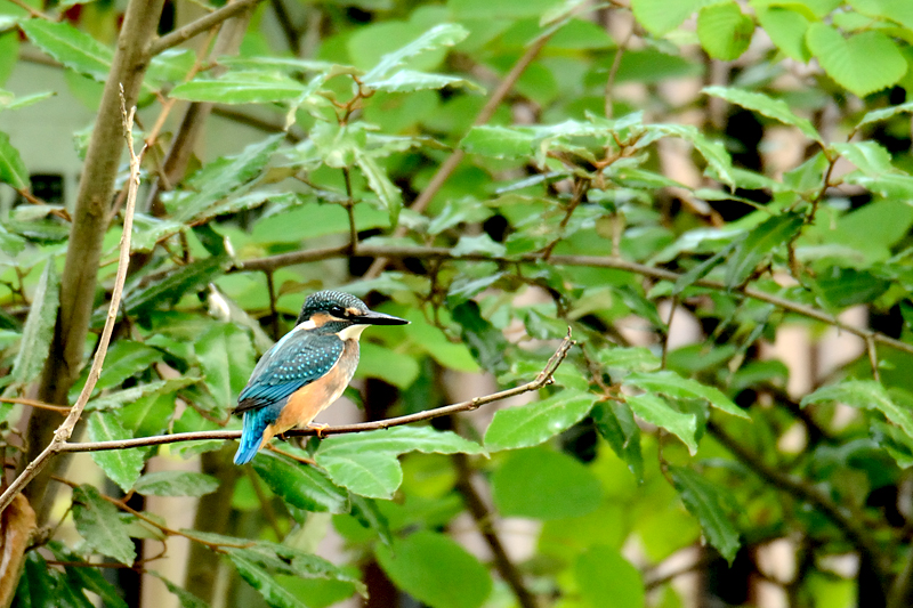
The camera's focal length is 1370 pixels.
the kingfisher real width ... 5.7 cm
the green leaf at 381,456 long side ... 12.0 cm
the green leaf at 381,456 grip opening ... 4.9 cm
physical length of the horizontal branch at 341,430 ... 30.1 cm
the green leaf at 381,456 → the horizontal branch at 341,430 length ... 12.3 cm
